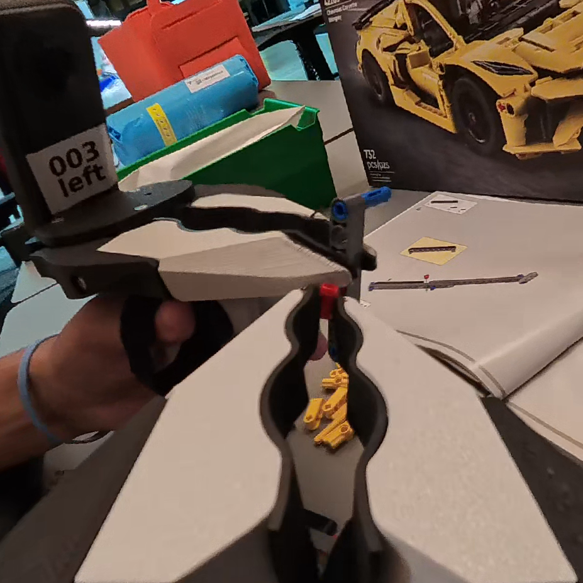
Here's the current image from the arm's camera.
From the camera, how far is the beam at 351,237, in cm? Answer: 15.2
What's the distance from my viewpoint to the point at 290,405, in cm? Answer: 10.3
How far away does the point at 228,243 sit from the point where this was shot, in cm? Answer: 16.8
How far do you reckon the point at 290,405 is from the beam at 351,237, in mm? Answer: 65
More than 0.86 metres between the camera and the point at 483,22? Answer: No.
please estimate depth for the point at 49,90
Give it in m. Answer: 0.225
